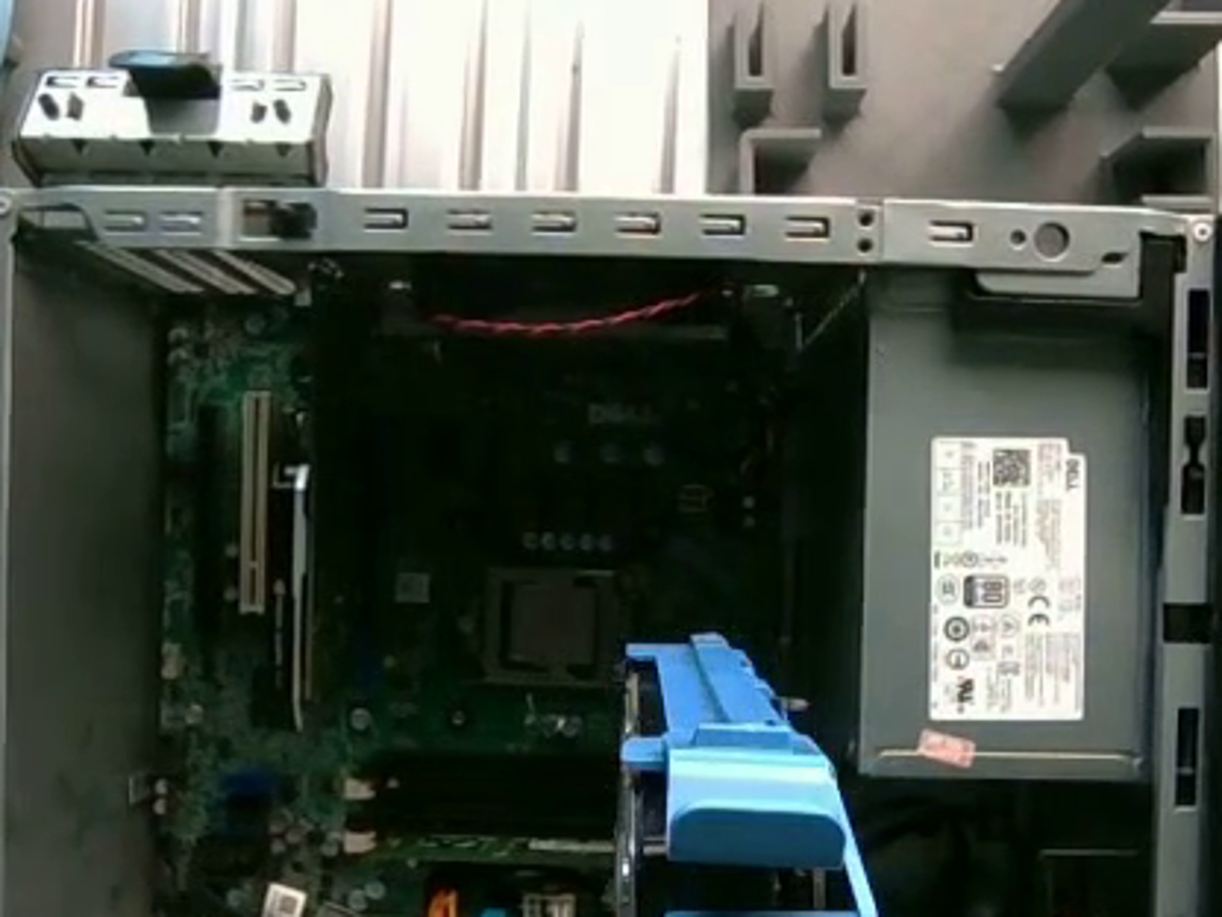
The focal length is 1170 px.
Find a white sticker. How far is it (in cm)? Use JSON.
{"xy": [1009, 495], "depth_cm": 31.8}
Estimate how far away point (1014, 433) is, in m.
0.318
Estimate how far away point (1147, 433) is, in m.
0.317
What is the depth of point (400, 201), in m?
0.302
